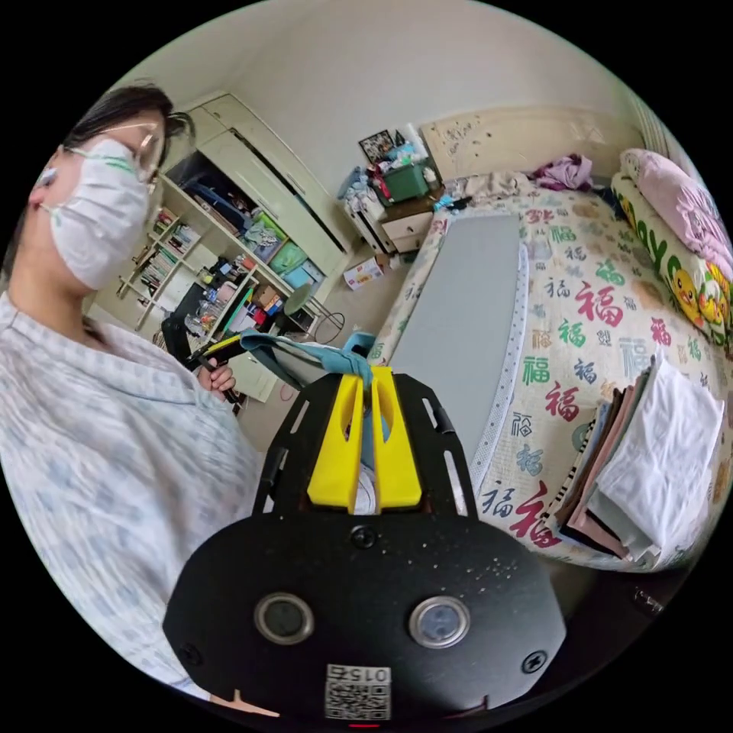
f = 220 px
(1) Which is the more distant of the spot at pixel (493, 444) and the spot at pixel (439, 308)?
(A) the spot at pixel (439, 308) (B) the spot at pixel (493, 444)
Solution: A
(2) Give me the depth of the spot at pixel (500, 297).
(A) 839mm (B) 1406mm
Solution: A
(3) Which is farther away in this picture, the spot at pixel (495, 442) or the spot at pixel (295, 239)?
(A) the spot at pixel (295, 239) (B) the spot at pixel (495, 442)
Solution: A
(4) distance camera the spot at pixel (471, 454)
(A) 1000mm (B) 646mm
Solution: B
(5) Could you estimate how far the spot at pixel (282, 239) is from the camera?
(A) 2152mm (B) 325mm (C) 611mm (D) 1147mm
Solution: A
